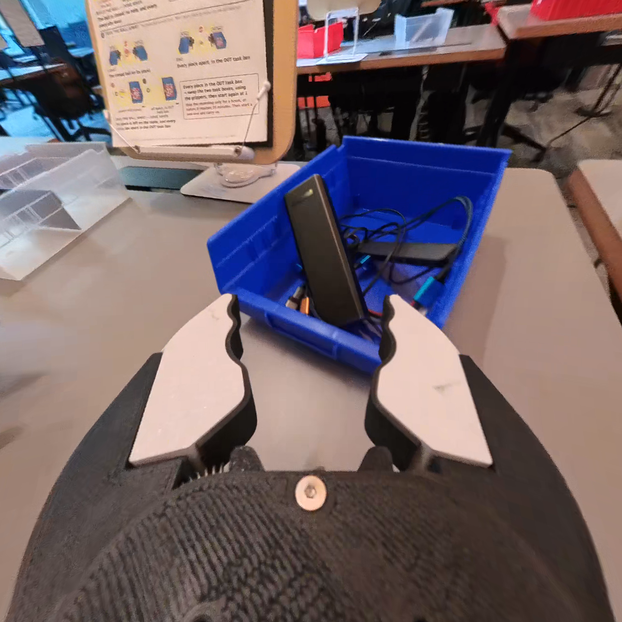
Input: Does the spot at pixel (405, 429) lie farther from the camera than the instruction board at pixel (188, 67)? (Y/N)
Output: N.
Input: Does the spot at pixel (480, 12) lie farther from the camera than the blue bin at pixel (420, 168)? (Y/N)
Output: Y.
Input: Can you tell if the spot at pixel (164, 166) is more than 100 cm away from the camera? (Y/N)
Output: N.
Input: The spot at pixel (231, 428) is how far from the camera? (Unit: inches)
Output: 3 in.
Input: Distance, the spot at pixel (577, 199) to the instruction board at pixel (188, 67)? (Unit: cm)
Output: 61 cm.
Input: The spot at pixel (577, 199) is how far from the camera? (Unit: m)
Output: 0.40 m.
